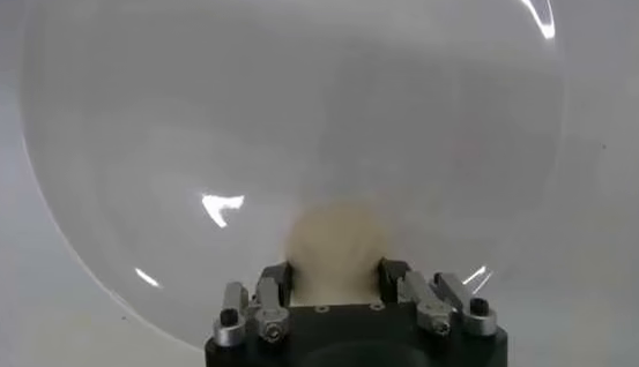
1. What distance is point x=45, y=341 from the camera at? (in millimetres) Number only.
234
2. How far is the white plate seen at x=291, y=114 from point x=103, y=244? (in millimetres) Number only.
139
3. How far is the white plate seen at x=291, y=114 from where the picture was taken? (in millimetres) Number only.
236
